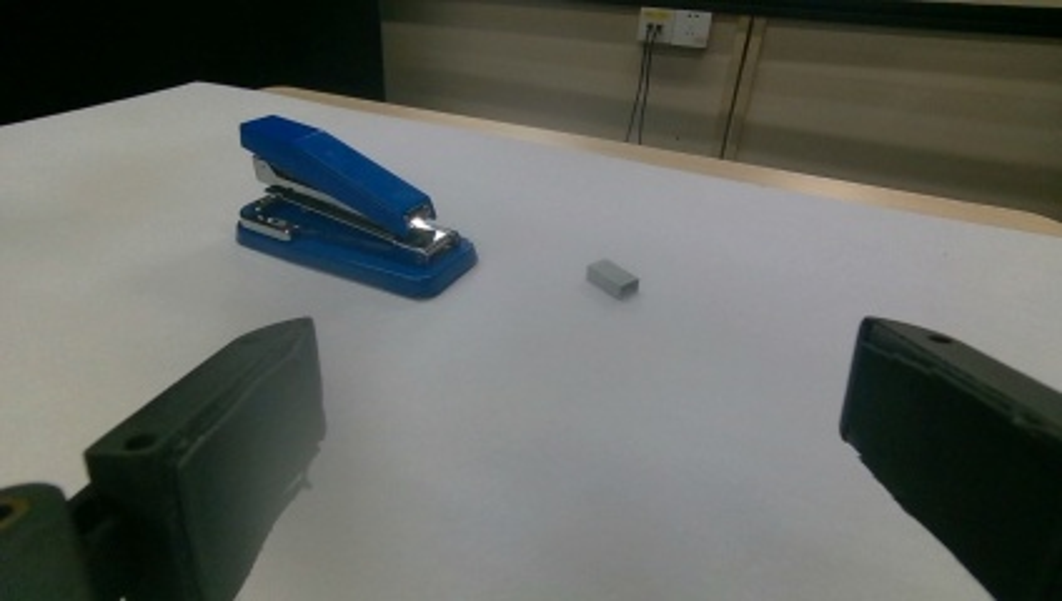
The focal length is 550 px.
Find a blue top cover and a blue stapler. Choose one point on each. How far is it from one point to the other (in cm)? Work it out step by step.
Blue top cover: at (296, 146), depth ≈ 26.8 cm
Blue stapler: at (341, 219), depth ≈ 27.5 cm
Difference across the image ≈ 4.0 cm
Depth difference = 27.5 - 26.8 = 0.7 cm
Straight-line distance = √(difference across the image² + depth difference²) = √(4.0² + 0.7²) = 4.1 cm
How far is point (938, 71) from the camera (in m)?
1.186
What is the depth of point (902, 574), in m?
0.150
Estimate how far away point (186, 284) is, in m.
0.265
